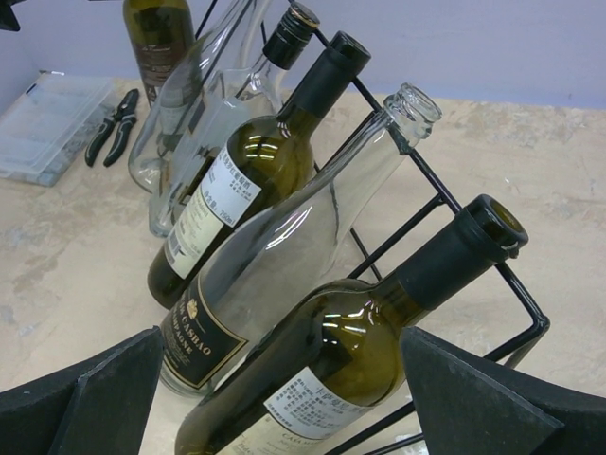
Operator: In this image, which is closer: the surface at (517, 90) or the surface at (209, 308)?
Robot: the surface at (209, 308)
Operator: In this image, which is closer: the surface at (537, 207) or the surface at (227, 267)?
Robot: the surface at (227, 267)
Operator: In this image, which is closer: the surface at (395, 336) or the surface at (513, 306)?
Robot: the surface at (395, 336)
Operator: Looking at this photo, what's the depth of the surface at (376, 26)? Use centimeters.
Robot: ~55.1 centimeters
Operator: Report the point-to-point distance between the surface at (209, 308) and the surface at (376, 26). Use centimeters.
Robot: ~44.7 centimeters
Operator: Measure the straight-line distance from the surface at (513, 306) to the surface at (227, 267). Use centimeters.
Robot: ~28.4 centimeters
